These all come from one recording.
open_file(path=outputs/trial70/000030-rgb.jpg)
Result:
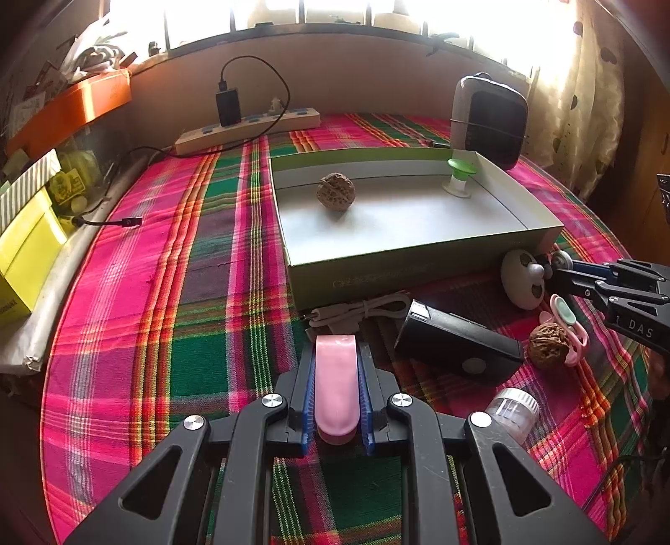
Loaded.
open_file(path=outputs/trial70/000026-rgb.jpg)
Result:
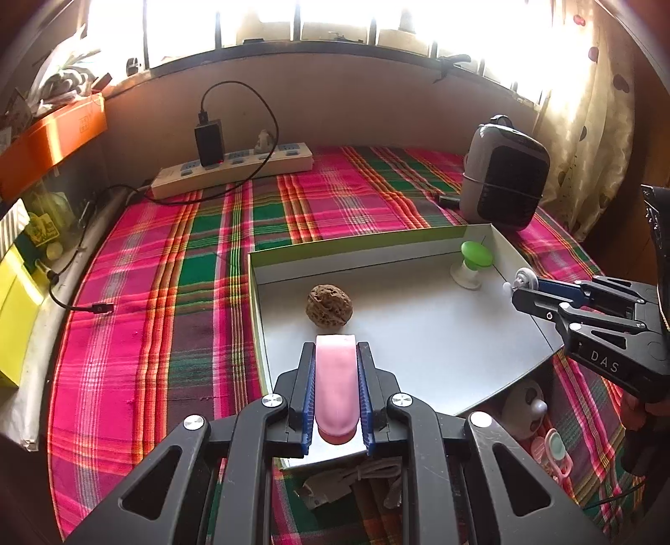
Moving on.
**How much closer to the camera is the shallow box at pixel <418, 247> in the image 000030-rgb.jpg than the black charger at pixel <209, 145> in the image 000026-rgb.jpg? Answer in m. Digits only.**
0.179

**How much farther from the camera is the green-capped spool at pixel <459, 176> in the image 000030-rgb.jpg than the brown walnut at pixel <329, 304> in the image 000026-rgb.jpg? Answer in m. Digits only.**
0.059

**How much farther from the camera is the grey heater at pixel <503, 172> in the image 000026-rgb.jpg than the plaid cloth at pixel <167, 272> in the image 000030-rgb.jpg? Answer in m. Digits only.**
0.062

